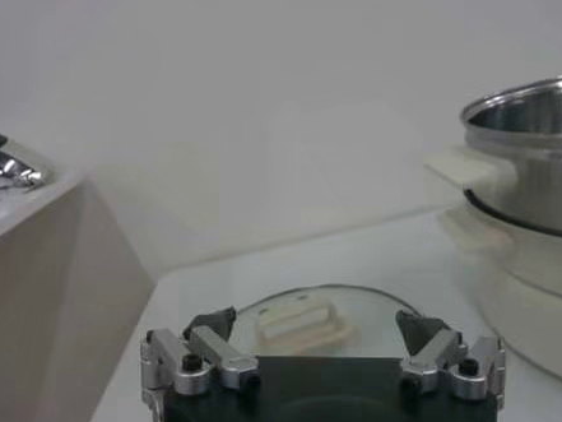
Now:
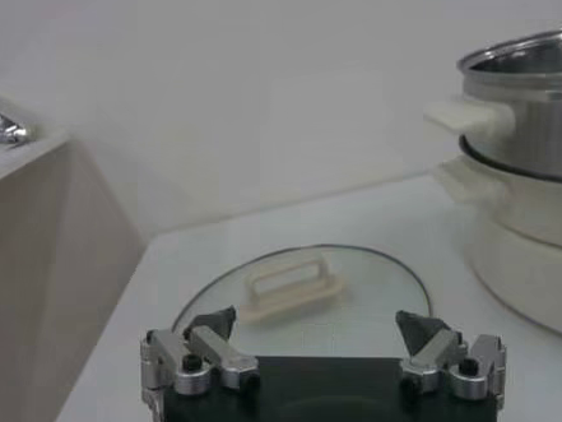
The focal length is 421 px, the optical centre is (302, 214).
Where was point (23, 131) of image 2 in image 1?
[38, 175]
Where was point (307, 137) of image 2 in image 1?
[313, 176]
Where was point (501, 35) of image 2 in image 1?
[500, 77]
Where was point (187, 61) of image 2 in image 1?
[197, 106]
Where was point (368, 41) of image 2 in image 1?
[372, 84]
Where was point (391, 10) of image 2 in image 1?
[394, 55]
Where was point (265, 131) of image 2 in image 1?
[272, 171]
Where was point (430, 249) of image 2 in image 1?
[436, 289]
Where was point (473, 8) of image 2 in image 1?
[472, 52]
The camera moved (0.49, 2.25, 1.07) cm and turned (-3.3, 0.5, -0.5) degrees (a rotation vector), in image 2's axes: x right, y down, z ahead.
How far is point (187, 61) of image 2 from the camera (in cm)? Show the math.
Same point in image 1: (197, 106)
Lens distortion: small
Corrected for the turn = (197, 106) rotated by (3.3, -0.5, 0.5) degrees = (192, 79)
Parallax in y = 79 - 61 = 18 px
Pixels from centre = 79 - 214 = -135 px
Depth = (focal length · move down - pixels from centre · move ahead) / parallax = (421 · 2.25 - (-135) · 1.07) / 18 = (947.25 - (-144.45)) / 18 = 1091.7 / 18 = 60.7 cm
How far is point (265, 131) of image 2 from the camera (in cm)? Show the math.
Same point in image 1: (272, 171)
Lens distortion: small
Corrected for the turn = (272, 171) rotated by (3.3, -0.5, 0.5) degrees = (269, 146)
Parallax in y = 146 - 131 = 15 px
Pixels from centre = 146 - 214 = -68 px
Depth = (focal length · move down - pixels from centre · move ahead) / parallax = (421 · 2.25 - (-68) · 1.07) / 15 = (947.25 - (-72.76)) / 15 = 1020.01 / 15 = 68.0 cm
